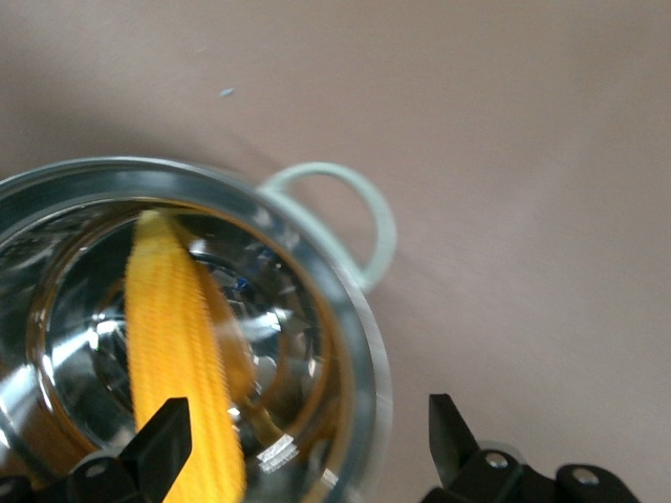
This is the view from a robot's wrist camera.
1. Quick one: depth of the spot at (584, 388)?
Around 35.3 centimetres.
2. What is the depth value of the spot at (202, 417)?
Around 21.4 centimetres.
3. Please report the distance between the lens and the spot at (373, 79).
Around 31.2 centimetres.
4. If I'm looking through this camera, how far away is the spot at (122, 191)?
Around 18.7 centimetres.
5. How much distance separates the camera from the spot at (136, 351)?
Around 22.3 centimetres.
